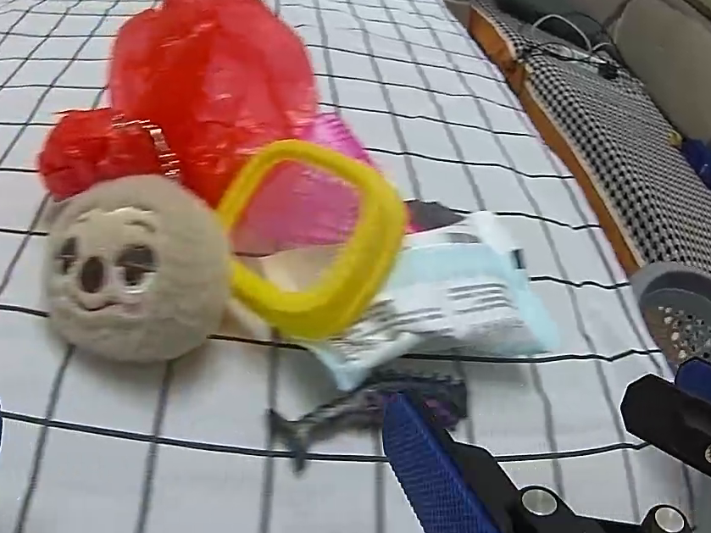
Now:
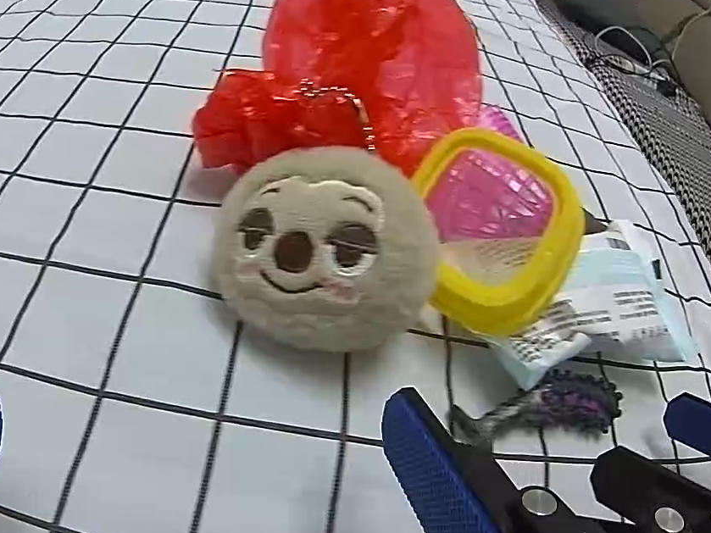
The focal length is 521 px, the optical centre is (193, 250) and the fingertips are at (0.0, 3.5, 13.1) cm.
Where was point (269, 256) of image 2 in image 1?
[77, 279]
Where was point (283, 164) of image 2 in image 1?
[92, 196]
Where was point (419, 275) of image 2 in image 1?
[193, 289]
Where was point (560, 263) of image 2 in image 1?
[373, 264]
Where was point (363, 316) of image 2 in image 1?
[149, 328]
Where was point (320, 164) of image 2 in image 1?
[118, 193]
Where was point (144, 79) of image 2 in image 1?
[23, 120]
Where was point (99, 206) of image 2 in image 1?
out of view
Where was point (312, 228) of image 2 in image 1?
[106, 252]
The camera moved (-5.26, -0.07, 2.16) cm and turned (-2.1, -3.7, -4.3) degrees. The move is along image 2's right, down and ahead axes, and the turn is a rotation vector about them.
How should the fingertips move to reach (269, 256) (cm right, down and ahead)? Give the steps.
Same point in image 1: (77, 279)
Lens distortion: small
Without the rotation = (77, 279) rotated by (2.1, 3.7, 4.3) degrees = (111, 252)
Disparity in x = 111 - 269 = -158 px
Pixels from centre = 111 - 193 = -82 px
Depth = (focal length · move right - pixels from centre · move ahead) / disparity = (521 · (-5.26) - (-82) · 2.16) / (-158) = (-2740.46 - (-177.12)) / (-158) = -2563.34 / (-158) = 16.2 cm
Right of the camera = (x - centre x) · depth / focal length = (269 - 193) · 16.2 / 521 = 2.4 cm
Down from the camera = (y - centre y) · depth / focal length = (256 - 250) · 16.2 / 521 = 0.2 cm
From the fingertips = (right, down, depth) - fingertips = (2.4, 0.2, 16.2) - (0.0, 3.5, 13.1) = (2.4, -3.3, 3.1) cm
Between the fingers? no
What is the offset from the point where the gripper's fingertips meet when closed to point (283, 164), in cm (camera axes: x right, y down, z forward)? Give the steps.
Same point in image 1: (92, 196)
Lens distortion: small
Without the rotation = (92, 196) rotated by (2.1, 3.7, 4.3) degrees = (131, 171)
Disparity in x = 131 - 283 = -152 px
Pixels from centre = 131 - 193 = -62 px
Depth = (focal length · move right - pixels from centre · move ahead) / disparity = (521 · (-5.26) - (-62) · 2.16) / (-152) = (-2740.46 - (-133.92)) / (-152) = -2606.54 / (-152) = 17.1 cm
Right of the camera = (x - centre x) · depth / focal length = (283 - 193) · 17.1 / 521 = 3.0 cm
Down from the camera = (y - centre y) · depth / focal length = (164 - 250) · 17.1 / 521 = -2.8 cm
From the fingertips = (right, down, depth) - fingertips = (3.0, -2.8, 17.1) - (0.0, 3.5, 13.1) = (3.0, -6.3, 4.0) cm
Between the fingers? no
